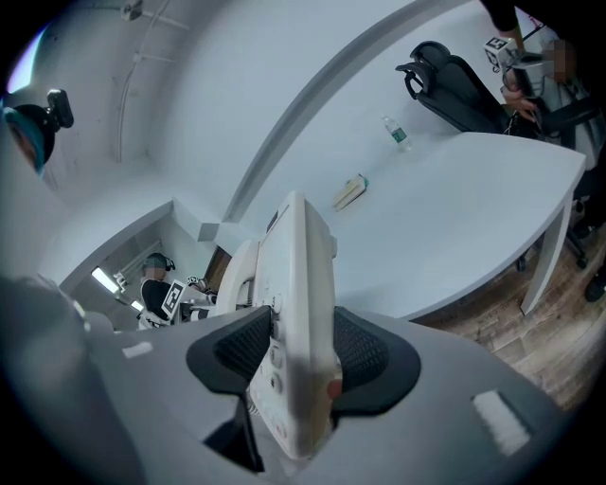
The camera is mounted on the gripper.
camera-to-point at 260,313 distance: 9.6cm
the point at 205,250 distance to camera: 208.9cm
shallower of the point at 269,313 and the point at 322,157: The point at 269,313
